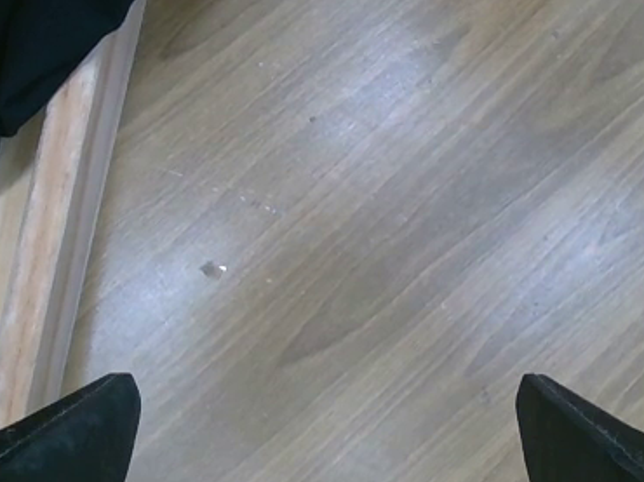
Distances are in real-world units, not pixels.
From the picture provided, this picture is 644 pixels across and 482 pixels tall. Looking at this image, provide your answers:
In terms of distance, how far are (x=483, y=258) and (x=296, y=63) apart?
13.4cm

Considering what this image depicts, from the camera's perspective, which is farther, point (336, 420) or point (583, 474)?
point (336, 420)

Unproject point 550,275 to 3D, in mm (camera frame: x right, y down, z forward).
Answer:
(119, 18, 350)

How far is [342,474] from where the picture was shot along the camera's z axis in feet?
1.098

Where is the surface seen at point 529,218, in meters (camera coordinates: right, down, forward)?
(0.108, -0.011, 0.350)

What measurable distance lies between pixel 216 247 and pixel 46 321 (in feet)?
0.287

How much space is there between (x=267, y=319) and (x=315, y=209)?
0.059 metres

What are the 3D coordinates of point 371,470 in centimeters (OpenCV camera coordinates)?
(2.5, 11.7, 33.6)

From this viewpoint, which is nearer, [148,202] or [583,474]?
[583,474]

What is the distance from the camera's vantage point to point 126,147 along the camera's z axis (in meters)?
0.333

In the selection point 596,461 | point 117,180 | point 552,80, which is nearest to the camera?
point 596,461

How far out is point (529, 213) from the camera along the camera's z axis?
1.149ft

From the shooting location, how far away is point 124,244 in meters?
0.331

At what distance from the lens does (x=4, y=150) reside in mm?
321

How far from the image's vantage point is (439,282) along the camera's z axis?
344mm

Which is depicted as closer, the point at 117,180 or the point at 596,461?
the point at 596,461

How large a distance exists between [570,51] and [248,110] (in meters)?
0.169

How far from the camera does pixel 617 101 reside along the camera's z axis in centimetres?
35.8

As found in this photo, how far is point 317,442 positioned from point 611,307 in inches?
6.71

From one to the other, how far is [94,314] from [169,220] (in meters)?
0.057

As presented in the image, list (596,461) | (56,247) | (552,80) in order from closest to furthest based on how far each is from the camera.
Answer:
(596,461) → (56,247) → (552,80)

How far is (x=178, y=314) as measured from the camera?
1.087 ft

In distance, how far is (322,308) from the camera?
1.109ft
